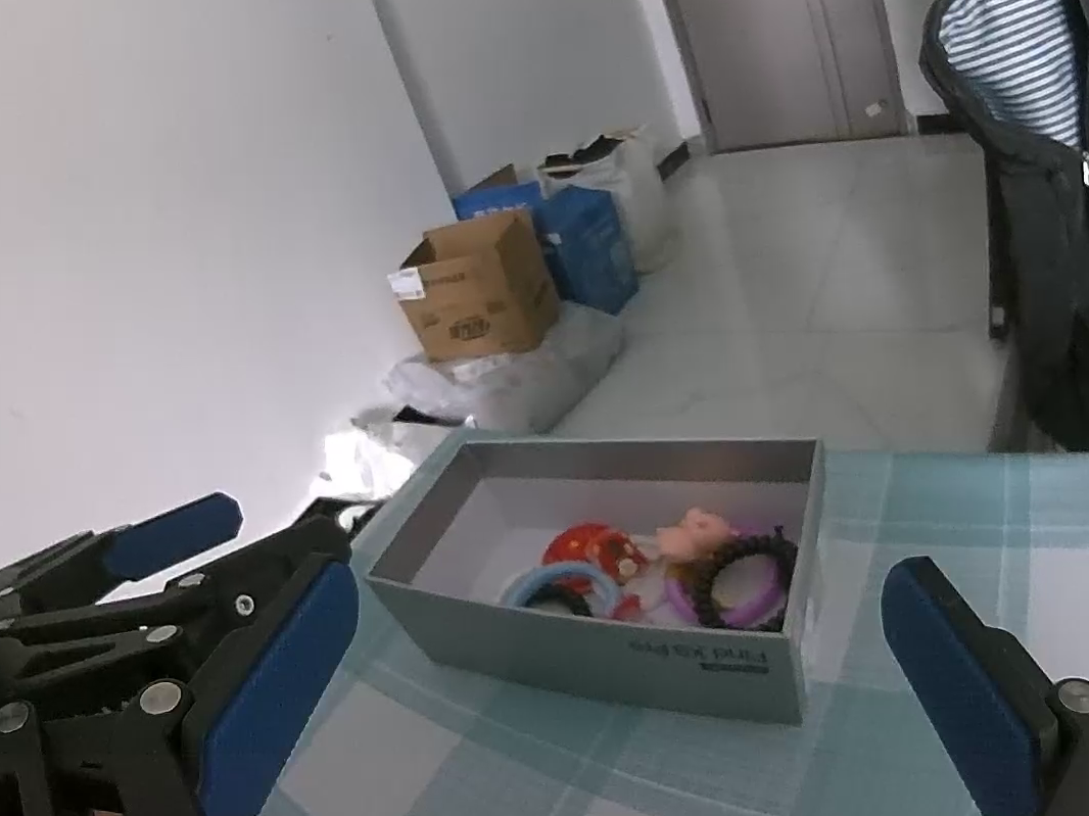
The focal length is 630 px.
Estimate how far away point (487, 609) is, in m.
0.218
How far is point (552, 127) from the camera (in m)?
1.742
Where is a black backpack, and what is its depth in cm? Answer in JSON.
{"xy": [1074, 57], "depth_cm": 30.7}
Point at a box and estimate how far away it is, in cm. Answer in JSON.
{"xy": [483, 509], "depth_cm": 32.8}
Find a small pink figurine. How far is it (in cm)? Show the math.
Location: (699, 536)
Endpoints: (662, 556), (724, 517)
Span in the image = √((724 - 662)² + (556 - 517)²) = 73 px
Real span ≈ 3.2 cm
Distance = focal length · real span / span in the image = 630 · 3.2 / 73 = 27.6 cm
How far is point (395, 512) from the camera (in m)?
0.387
